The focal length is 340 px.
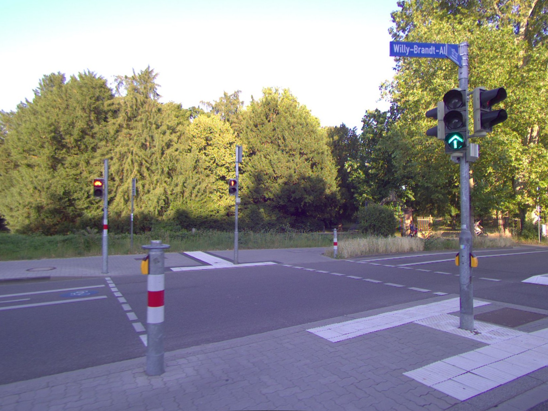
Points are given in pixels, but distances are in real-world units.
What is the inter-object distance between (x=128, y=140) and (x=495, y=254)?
3001cm

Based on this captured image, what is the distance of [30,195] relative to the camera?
26683mm

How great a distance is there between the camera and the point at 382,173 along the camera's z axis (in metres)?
43.5

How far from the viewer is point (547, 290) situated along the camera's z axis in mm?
7114

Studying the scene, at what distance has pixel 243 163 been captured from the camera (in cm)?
3862

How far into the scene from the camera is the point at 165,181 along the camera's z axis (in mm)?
31353

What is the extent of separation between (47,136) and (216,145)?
1568cm

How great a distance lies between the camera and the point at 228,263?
473 inches

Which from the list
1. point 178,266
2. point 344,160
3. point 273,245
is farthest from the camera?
point 344,160

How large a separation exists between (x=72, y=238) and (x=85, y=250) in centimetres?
89

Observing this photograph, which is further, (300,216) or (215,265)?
(300,216)

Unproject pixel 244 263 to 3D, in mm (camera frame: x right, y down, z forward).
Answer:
(-1075, 1994, 12043)

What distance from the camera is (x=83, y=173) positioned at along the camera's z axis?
103 feet

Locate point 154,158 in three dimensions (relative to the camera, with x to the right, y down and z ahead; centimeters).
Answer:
(-1117, -426, 3132)

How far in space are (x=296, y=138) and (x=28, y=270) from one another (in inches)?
1142

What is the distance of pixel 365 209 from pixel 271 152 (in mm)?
11913

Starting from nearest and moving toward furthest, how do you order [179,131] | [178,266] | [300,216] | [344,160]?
1. [178,266]
2. [179,131]
3. [300,216]
4. [344,160]

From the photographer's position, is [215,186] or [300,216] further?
[300,216]

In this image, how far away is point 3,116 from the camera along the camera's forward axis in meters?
37.3

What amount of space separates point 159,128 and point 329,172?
59.0 feet

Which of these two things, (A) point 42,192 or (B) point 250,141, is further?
(B) point 250,141

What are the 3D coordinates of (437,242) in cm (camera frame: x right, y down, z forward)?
(883, 193, 1828)

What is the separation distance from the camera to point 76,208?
98.0 feet
